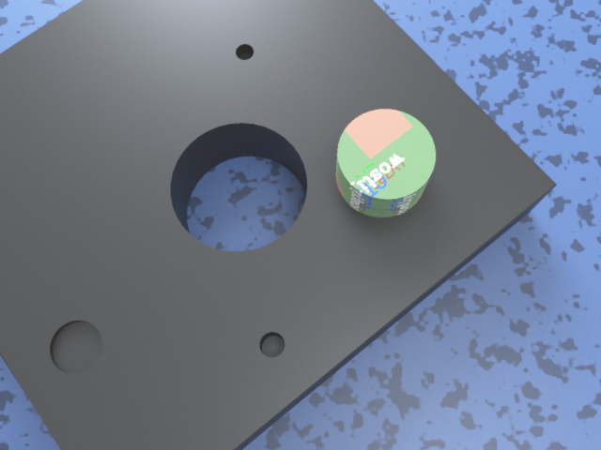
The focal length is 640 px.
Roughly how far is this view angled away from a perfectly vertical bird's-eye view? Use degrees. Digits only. 17
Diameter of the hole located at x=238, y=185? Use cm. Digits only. 5
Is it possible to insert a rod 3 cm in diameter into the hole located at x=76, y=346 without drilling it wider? No
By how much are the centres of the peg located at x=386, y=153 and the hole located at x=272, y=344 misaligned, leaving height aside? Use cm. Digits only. 8
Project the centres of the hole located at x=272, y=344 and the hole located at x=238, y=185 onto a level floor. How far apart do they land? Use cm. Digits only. 6
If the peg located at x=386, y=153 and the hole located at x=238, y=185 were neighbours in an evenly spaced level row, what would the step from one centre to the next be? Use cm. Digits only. 6
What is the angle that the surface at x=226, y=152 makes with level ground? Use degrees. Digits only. 90
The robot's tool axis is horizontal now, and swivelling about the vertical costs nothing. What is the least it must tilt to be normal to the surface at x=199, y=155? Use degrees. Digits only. 0
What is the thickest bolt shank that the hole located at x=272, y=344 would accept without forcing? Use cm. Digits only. 1
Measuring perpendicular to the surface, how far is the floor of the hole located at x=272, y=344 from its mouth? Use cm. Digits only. 1
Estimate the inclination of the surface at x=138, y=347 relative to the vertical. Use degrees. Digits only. 90
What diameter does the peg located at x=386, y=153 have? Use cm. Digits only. 4
